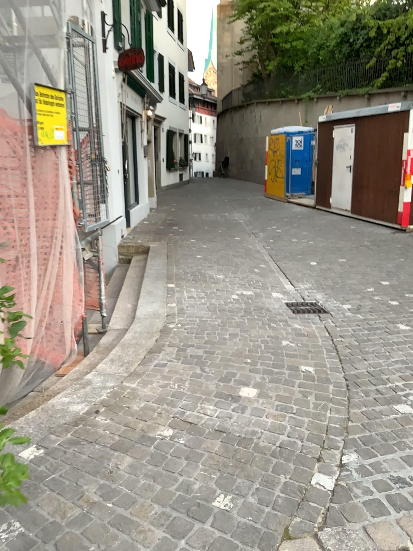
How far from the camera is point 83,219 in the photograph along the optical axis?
409 cm

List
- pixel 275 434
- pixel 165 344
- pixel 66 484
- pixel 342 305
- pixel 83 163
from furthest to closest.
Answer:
pixel 342 305 > pixel 83 163 > pixel 165 344 > pixel 275 434 > pixel 66 484

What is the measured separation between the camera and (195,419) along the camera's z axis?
2.71 meters

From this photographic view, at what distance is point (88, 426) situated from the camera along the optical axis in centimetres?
262

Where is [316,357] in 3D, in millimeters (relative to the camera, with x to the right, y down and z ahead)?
(855, 655, 3615)

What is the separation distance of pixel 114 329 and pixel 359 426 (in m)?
2.48

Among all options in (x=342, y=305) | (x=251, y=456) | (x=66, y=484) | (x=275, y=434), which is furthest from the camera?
(x=342, y=305)

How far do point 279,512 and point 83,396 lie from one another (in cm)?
148

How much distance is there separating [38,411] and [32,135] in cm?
189

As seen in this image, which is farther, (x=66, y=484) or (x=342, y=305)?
(x=342, y=305)

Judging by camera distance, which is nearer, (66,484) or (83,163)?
(66,484)

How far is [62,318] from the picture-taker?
3939 millimetres

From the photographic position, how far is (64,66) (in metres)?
3.63

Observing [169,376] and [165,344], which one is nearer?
[169,376]

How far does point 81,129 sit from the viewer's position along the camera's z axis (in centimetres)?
402

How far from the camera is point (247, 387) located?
310 centimetres

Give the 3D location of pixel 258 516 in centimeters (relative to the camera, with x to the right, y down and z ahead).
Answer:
(22, 106, 201)

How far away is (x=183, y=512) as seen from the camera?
2.02 meters

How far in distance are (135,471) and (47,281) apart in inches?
75.5

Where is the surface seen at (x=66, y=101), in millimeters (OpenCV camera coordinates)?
(-1101, -1351, 3602)

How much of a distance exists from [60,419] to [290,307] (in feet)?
8.96

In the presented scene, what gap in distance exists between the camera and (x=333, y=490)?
2.18 meters

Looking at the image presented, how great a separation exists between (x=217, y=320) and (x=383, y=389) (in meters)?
1.67
